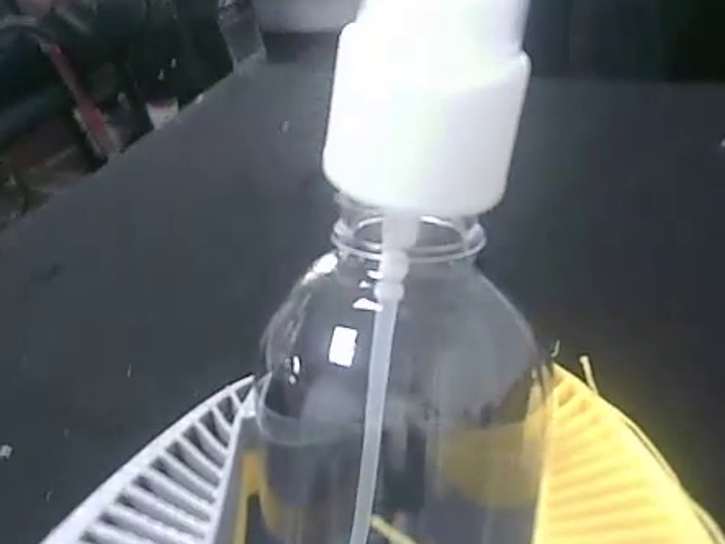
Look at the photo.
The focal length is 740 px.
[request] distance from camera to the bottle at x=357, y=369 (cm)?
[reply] Roughly 9.7 centimeters.
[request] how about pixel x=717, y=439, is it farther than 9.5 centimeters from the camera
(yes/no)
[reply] Yes.
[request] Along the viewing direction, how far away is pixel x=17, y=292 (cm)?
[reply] Roughly 38.9 centimeters.
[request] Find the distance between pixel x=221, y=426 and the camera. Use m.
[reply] Roughly 0.109 meters.
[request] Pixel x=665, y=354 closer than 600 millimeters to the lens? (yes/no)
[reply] Yes.
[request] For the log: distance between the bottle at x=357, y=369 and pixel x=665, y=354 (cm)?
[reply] Roughly 18.6 centimeters.
